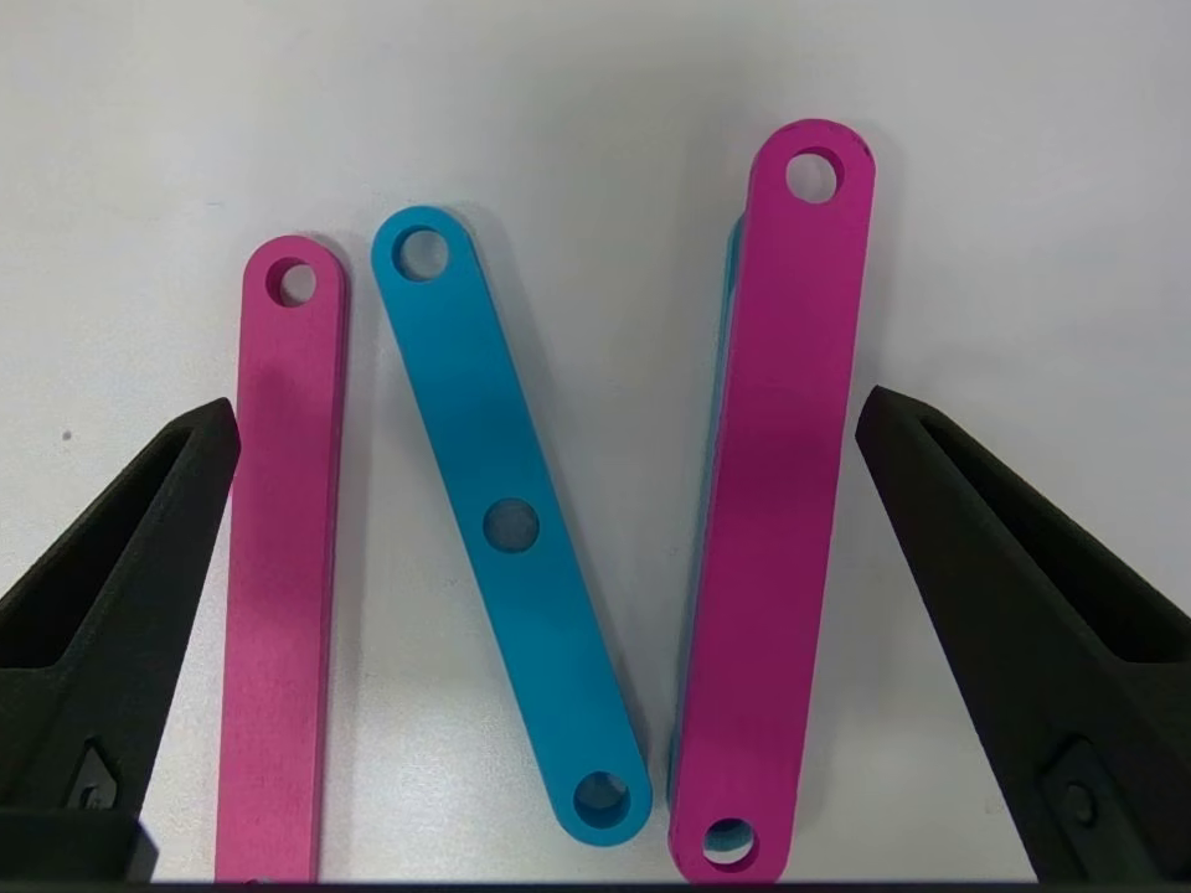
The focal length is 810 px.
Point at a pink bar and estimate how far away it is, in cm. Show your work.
Location: (290, 336)
Edge pixels: (231, 557), (333, 562)
Span in pixels = sqrt((333 - 231)^2 + (562 - 557)^2) = 102 px
True span: about 1.8 cm
Depth = focal length * true span / span in pixels = 810 * 1.8 / 102 = 14.3 cm
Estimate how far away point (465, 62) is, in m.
0.148
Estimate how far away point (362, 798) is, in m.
0.149
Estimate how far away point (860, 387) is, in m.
0.144
